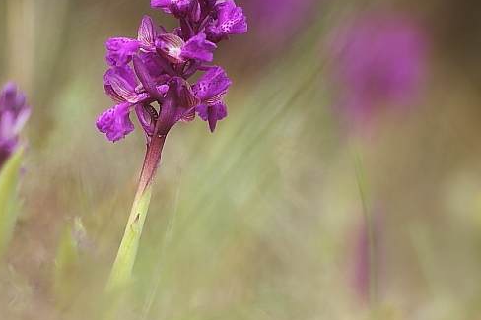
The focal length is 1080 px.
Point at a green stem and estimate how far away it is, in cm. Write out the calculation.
Location: (137, 214)
Endpoints: (115, 292), (165, 113)
Size in the image = √((165 - 115)² + (292 - 113)²) = 186 px
Physical size ≈ 4.7 cm
Depth = focal length · physical size / size in the image = 1080 · 4.7 / 186 = 27.3 cm
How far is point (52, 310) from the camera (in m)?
0.300
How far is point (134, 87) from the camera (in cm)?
27.4
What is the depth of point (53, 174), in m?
0.322
